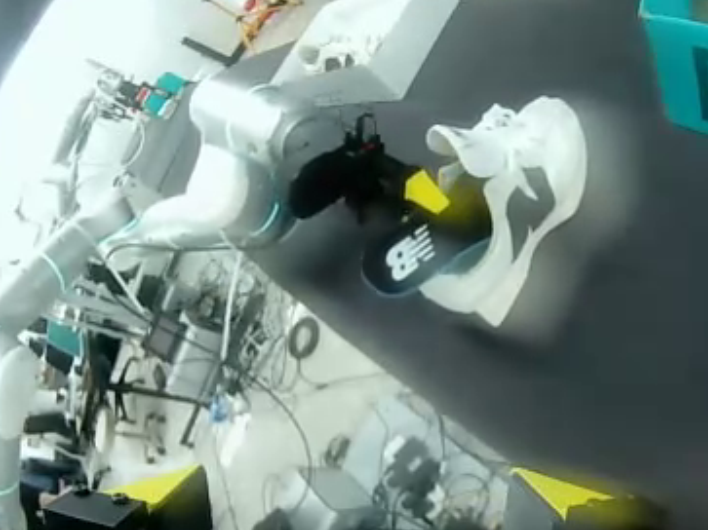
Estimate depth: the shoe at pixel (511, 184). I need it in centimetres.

Approx. 38.1 cm.

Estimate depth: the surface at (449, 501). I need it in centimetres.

Approx. 98.9 cm.

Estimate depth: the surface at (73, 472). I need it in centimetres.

Approx. 326.0 cm.

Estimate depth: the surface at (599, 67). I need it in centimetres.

Approx. 44.0 cm.

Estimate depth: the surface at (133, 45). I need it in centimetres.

Approx. 375.8 cm.

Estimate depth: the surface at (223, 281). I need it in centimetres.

Approx. 246.1 cm.

